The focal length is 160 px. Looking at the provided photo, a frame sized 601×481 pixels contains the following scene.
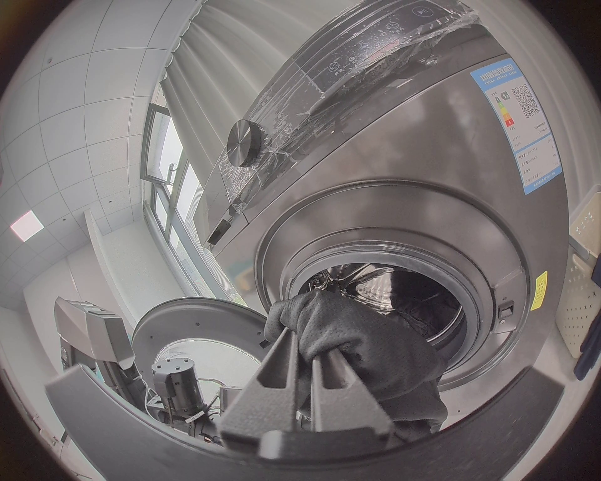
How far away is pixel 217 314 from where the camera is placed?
288mm

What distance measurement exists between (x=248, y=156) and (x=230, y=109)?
0.907 metres

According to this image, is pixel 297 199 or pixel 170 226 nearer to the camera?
pixel 297 199

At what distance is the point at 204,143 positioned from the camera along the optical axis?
35.95 inches

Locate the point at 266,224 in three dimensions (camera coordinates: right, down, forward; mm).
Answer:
(-48, -21, 226)

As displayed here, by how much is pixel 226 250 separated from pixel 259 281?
0.095 m

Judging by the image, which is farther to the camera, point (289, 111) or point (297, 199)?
point (297, 199)

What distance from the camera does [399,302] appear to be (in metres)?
0.395

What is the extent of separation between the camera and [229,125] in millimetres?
762

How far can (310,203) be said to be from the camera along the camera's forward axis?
7.09 inches

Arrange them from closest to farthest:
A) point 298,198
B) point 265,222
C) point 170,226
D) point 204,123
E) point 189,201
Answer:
1. point 298,198
2. point 265,222
3. point 204,123
4. point 189,201
5. point 170,226

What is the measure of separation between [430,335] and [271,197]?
44.5 cm

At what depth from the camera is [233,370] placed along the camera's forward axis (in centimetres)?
27.5

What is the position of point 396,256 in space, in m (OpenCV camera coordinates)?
(0.098, 0.017, 0.152)

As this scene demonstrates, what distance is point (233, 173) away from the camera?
212mm

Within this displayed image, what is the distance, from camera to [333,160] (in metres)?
0.142

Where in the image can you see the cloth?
(356, 338)

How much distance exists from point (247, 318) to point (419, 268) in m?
0.310
